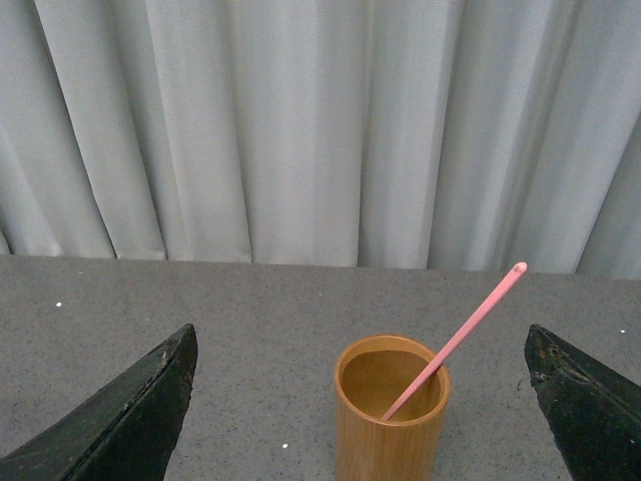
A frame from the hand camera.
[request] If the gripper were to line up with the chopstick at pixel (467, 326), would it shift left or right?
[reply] Right.
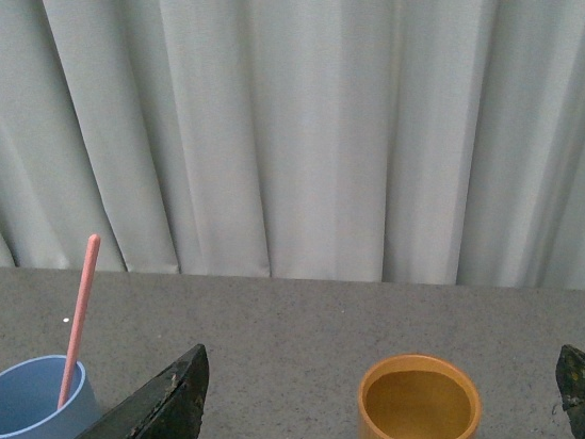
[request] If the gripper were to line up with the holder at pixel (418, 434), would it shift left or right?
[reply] Right.
